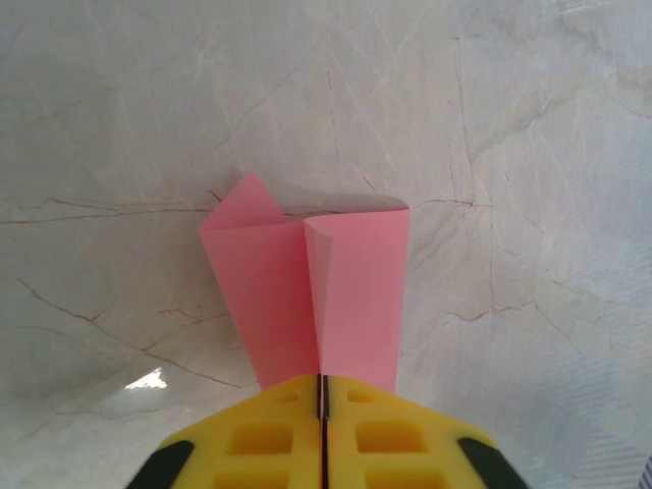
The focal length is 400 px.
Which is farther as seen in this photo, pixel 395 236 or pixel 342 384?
pixel 395 236

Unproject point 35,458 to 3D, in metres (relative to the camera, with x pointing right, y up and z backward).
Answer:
(-0.063, -0.047, -0.088)

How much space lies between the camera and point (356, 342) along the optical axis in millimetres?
133

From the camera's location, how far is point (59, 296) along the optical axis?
0.272 ft

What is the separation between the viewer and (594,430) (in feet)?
1.030

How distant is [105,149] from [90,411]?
60 mm

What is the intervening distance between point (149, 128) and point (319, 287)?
62 millimetres

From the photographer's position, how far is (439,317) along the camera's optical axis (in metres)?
0.159

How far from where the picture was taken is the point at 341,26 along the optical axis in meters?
0.104

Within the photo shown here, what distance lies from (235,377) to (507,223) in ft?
0.421

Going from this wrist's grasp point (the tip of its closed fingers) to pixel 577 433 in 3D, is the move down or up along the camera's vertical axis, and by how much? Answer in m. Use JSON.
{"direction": "down", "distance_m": 0.104}

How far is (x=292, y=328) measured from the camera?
0.116 m

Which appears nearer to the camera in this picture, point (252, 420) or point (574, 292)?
point (252, 420)

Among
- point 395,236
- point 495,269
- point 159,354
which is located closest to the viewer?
point 159,354

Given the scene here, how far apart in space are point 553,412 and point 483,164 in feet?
0.641

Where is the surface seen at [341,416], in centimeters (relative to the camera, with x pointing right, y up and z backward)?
(0.4, -3.0, -7.0)

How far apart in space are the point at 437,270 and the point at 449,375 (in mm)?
54

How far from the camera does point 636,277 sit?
11.03 inches

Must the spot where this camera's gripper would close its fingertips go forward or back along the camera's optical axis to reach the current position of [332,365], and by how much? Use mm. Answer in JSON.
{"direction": "forward", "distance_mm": 36}

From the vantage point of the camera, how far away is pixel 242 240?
10.2 centimetres

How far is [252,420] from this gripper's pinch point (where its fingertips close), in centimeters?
2.7

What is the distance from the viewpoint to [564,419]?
270 mm

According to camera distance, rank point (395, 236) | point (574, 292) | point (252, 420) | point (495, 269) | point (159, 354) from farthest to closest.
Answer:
point (574, 292)
point (495, 269)
point (395, 236)
point (159, 354)
point (252, 420)

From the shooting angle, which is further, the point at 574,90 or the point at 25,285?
the point at 574,90

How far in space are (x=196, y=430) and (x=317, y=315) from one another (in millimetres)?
59

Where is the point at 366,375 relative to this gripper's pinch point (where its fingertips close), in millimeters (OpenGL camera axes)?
(15, -10, -47)

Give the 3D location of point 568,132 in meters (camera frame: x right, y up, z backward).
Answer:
(0.113, 0.051, -0.181)
